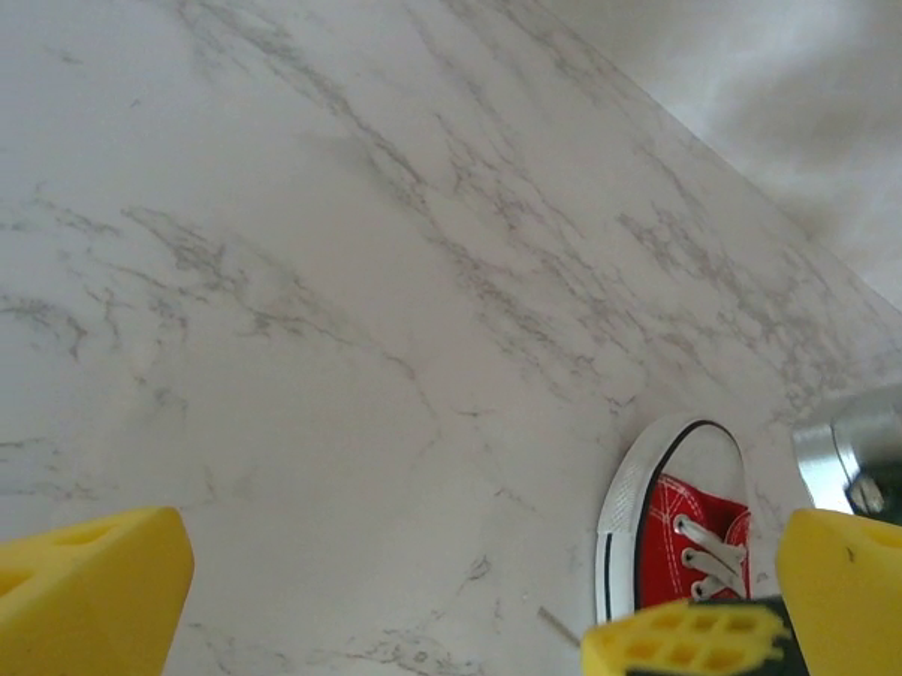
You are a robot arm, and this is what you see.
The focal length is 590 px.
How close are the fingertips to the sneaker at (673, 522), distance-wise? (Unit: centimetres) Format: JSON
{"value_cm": 22.6}
